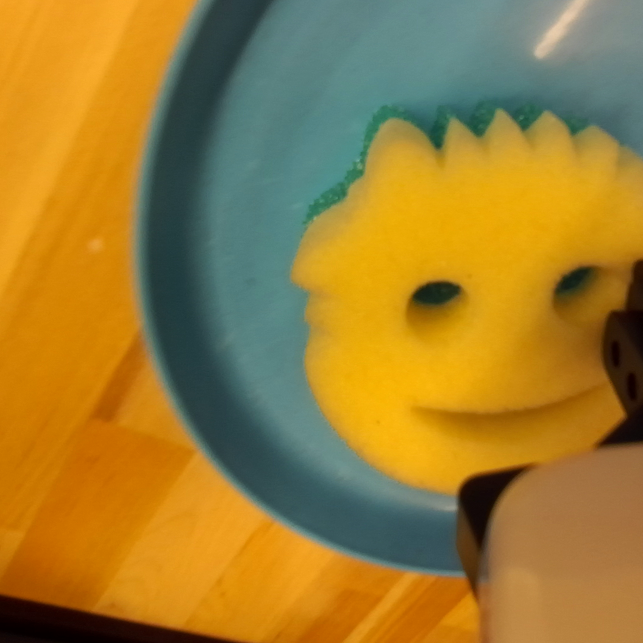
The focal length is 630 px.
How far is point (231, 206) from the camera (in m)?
0.166
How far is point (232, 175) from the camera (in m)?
0.162
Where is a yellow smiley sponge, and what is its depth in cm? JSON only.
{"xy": [467, 226], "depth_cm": 14.1}
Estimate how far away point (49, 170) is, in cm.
15.7
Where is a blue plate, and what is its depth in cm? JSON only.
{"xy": [253, 356], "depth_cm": 19.2}
